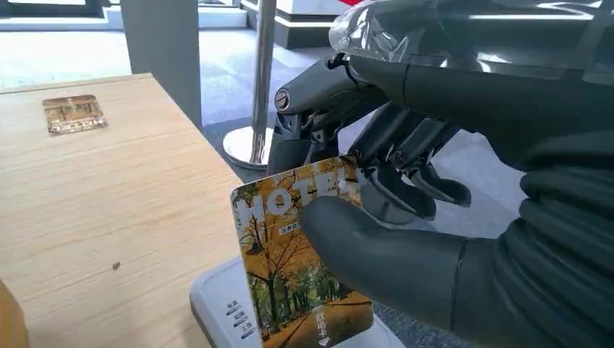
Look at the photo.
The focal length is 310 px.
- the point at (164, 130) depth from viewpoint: 362 mm
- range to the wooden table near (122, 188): 278 mm
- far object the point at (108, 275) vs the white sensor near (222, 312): the point at (108, 275)
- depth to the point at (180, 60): 952 mm
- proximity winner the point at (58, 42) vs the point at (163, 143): the point at (163, 143)
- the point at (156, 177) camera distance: 296 mm
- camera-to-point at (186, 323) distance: 189 mm
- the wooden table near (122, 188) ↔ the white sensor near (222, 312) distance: 168 mm
